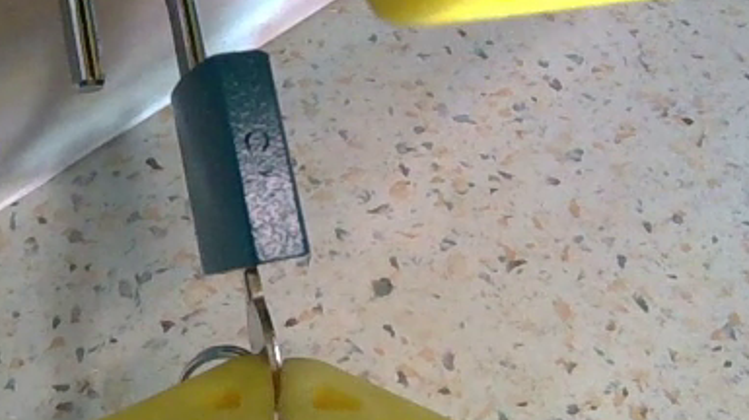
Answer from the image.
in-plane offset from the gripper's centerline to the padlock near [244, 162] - 0.4 centimetres to the left; 3.0 centimetres up
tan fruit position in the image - Not in the image
